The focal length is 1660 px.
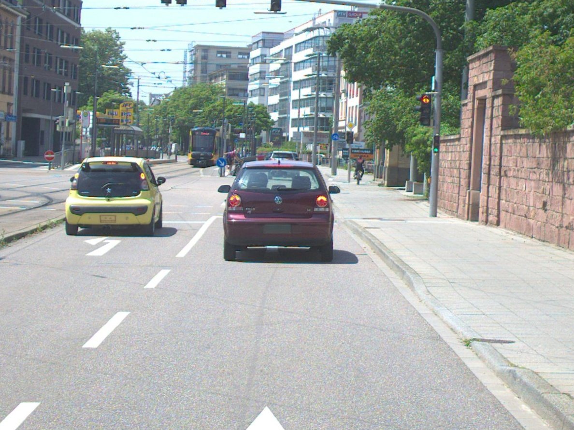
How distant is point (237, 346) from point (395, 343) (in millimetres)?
1364

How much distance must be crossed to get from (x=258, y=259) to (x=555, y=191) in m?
7.36

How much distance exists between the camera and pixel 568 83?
1067 inches

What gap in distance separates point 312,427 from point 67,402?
1743 millimetres

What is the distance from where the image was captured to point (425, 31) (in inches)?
2009

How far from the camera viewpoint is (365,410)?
32.5ft

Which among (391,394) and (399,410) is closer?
(399,410)

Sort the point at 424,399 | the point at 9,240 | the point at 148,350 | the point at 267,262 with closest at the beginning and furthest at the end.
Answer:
the point at 424,399 → the point at 148,350 → the point at 267,262 → the point at 9,240

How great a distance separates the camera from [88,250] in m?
25.2

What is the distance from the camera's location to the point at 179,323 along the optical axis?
49.0 feet

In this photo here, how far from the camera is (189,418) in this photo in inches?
372

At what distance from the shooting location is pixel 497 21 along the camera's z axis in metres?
49.8

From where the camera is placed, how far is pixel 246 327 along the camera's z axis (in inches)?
572

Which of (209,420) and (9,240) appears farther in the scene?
(9,240)

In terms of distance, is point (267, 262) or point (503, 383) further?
point (267, 262)

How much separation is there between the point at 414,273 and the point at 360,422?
11.7 meters

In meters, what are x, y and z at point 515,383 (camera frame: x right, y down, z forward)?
(1.53, 1.13, 11.13)

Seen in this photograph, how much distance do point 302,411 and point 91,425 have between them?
1328 millimetres

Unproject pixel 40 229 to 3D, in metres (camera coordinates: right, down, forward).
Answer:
(-4.39, 0.27, 29.56)

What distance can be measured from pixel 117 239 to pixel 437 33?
25920mm

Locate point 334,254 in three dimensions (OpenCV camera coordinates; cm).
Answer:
(71, 59, 2496)

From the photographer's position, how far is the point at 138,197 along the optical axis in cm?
3012

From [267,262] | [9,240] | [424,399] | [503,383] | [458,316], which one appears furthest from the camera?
[9,240]
